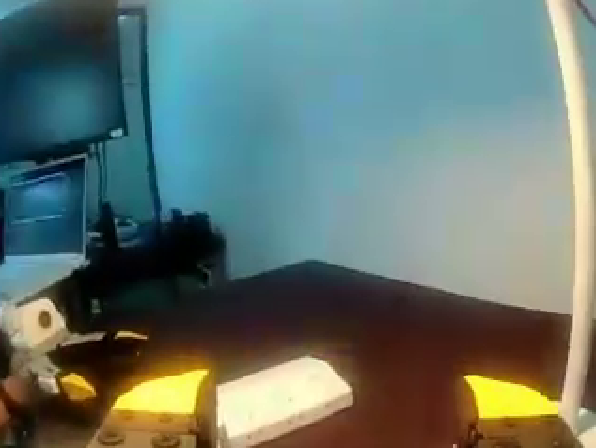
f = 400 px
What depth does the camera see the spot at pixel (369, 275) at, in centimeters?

103.3 centimeters

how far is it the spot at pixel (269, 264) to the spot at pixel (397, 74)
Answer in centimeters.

86.0 centimeters

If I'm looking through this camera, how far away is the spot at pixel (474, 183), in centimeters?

63.8 centimeters

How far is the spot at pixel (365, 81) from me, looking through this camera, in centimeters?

82.0 centimeters

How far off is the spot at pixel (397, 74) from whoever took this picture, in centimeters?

73.6 centimeters

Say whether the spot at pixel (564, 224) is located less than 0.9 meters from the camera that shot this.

yes

